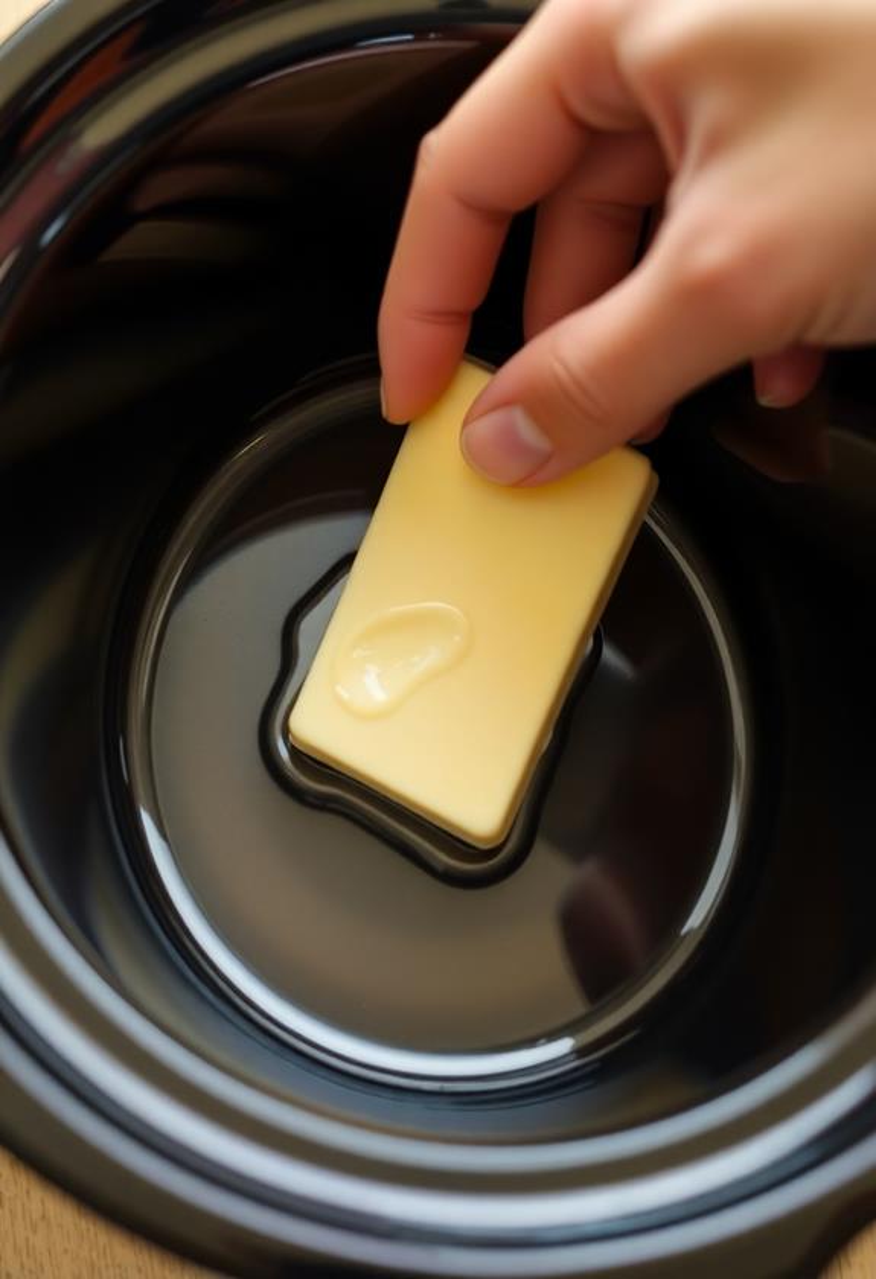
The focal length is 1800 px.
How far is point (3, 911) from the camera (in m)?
0.28
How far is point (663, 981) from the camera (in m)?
0.34
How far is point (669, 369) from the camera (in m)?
0.29
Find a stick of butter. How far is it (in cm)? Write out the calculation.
Location: (466, 623)
Edges: (393, 797), (485, 372)
Size in pixels = √((485 − 393)² + (797 − 372)²) = 435 px
Real size ≈ 8.0 cm
Distance = focal length × real size ÷ size in pixels = 1800 × 8.0 ÷ 435 = 33.1 cm
